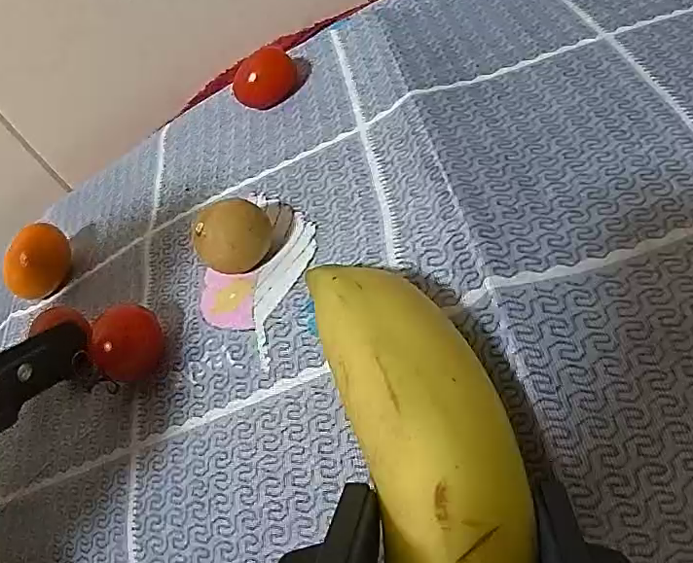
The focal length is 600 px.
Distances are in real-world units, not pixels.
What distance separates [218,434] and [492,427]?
0.099 meters

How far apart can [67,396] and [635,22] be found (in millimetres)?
276

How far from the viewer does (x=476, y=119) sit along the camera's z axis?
20.7cm

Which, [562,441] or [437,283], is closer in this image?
[562,441]

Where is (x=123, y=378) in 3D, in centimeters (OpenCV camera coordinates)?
(-8.0, 3.2, 20.0)

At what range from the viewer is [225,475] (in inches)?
6.56

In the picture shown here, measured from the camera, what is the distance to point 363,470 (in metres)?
0.147

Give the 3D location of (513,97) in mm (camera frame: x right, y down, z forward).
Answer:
(59, -69, 207)

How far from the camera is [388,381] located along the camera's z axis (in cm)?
11.5

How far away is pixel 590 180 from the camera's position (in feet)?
0.555

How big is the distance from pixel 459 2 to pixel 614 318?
190 mm

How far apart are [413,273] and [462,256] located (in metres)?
0.016

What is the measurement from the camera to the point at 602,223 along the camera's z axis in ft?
0.517

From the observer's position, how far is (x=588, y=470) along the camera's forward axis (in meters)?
0.120

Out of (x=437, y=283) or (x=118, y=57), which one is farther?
(x=118, y=57)

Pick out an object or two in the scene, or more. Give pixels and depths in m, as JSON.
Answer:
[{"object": "banana", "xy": [434, 488], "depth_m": 0.097}]

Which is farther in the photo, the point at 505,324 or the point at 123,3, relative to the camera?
the point at 123,3

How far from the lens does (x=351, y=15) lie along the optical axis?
0.297 metres
